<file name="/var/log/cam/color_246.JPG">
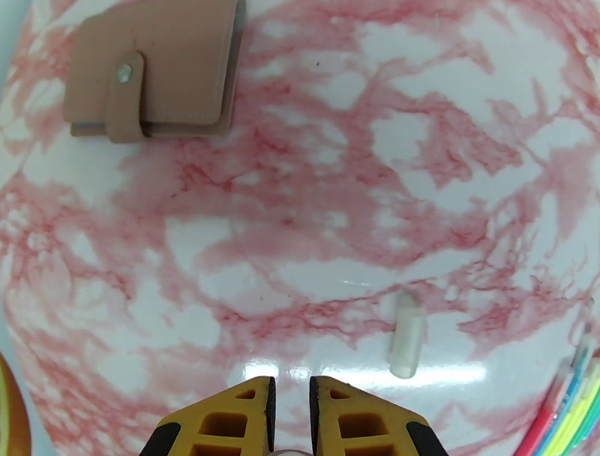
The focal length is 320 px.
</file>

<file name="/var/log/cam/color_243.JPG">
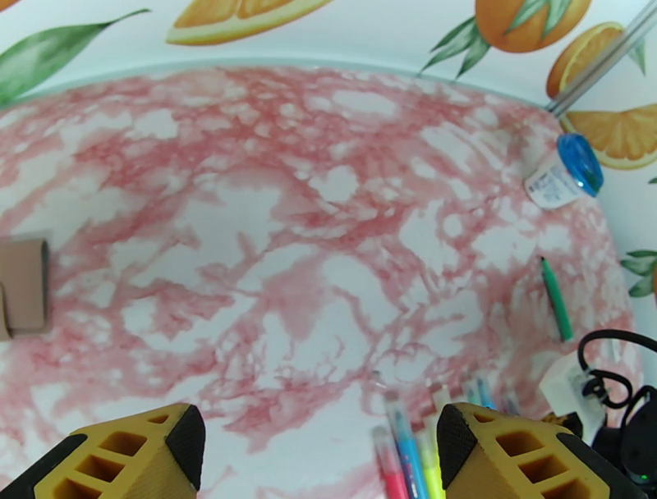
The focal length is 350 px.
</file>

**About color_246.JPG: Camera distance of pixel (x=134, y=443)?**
~7.1 inches

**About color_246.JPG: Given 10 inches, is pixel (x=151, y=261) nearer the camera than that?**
yep

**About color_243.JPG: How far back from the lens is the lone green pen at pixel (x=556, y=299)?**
~14.5 inches

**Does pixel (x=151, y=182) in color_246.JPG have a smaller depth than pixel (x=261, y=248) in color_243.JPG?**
yep

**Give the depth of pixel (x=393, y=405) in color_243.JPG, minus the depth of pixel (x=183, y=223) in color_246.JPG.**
4.6 inches

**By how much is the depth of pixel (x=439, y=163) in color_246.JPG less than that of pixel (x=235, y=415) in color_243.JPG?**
3.5 inches

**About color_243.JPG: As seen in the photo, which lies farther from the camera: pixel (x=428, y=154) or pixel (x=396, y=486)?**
pixel (x=428, y=154)

